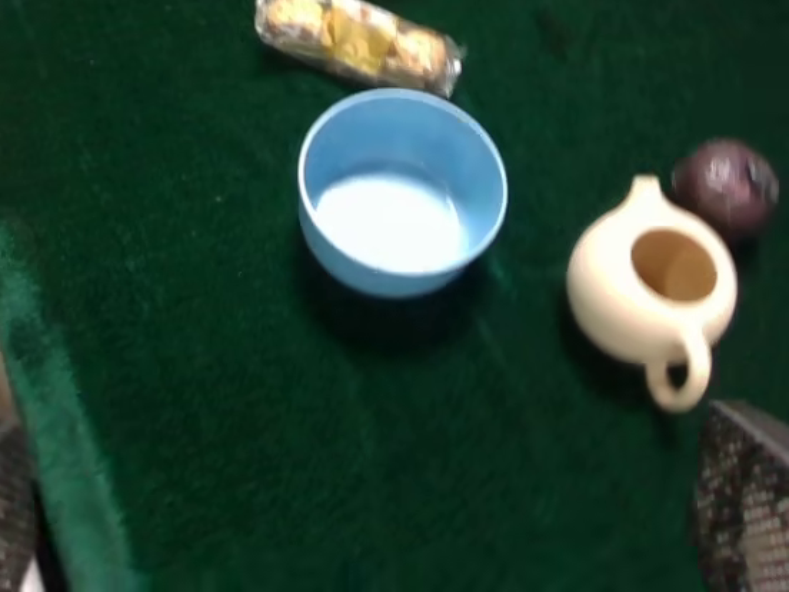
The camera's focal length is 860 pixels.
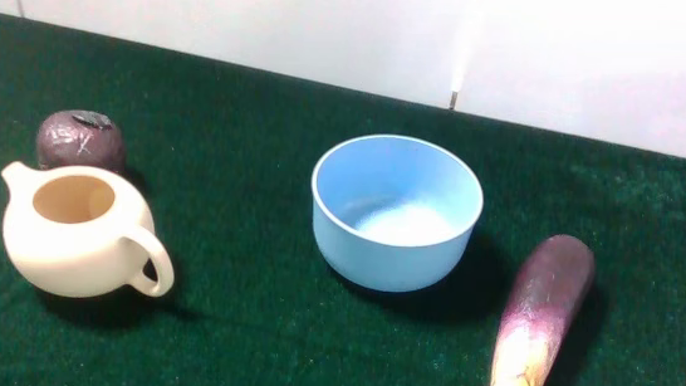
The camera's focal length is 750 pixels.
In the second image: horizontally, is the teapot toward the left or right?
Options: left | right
left
